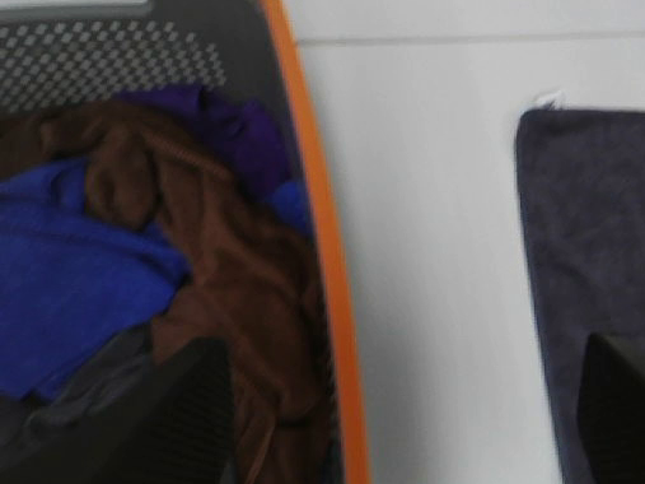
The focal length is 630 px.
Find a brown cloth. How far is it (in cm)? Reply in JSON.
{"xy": [252, 293], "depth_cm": 37.7}
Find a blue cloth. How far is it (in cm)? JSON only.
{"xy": [83, 280], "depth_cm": 38.2}
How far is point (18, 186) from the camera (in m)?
0.380
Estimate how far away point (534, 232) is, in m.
0.491
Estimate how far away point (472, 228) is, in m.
0.490
